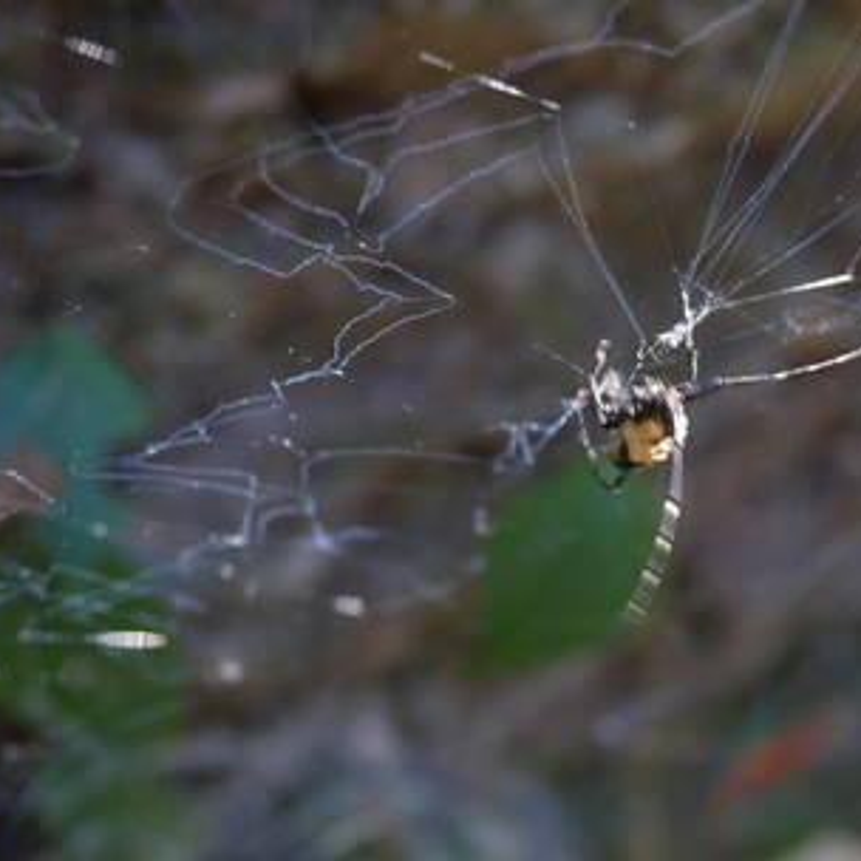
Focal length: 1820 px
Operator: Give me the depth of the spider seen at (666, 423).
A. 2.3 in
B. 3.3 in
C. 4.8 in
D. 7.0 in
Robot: D
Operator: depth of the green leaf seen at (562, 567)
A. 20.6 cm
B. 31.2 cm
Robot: A
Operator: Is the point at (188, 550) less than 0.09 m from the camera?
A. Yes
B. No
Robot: B
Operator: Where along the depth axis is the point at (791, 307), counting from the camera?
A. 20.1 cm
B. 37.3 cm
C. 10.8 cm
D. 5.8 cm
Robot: A
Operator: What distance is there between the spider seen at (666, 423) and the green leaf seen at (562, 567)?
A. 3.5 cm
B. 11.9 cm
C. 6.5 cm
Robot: A
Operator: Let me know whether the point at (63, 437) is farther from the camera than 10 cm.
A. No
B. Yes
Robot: B
